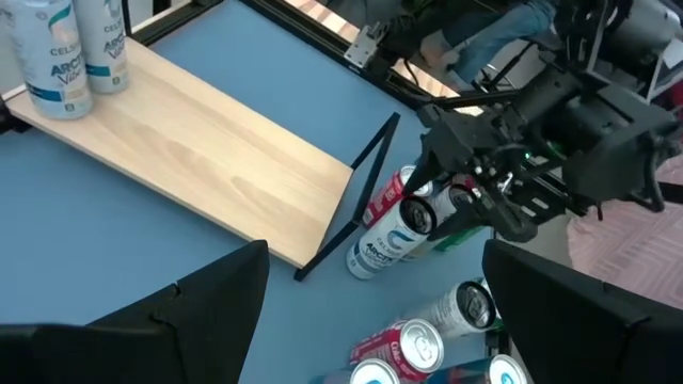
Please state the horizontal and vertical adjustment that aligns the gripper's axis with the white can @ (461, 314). right 119 mm / down 197 mm
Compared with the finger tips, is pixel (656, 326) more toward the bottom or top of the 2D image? bottom
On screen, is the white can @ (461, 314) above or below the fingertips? below
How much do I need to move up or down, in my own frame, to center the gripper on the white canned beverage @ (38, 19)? up 99 mm
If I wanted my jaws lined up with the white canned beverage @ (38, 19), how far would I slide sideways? left 286 mm
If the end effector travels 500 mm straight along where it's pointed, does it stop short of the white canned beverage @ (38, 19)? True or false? false
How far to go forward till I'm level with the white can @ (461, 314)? 216 mm
